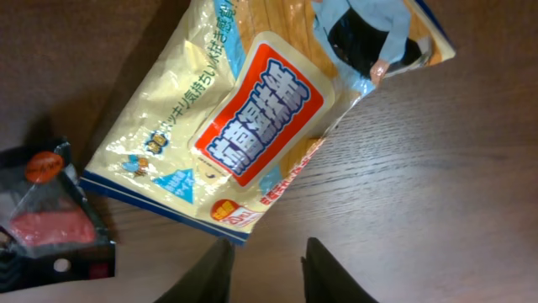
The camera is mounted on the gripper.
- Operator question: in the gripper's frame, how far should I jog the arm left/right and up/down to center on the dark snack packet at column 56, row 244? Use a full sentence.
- Aligning the claw with the dark snack packet at column 56, row 244 in the gripper frame takes 15.9 centimeters left and 7.8 centimeters down.
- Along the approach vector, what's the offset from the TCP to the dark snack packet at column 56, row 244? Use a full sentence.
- The gripper's remaining advance to be level with the dark snack packet at column 56, row 244 is 8.3 centimeters.
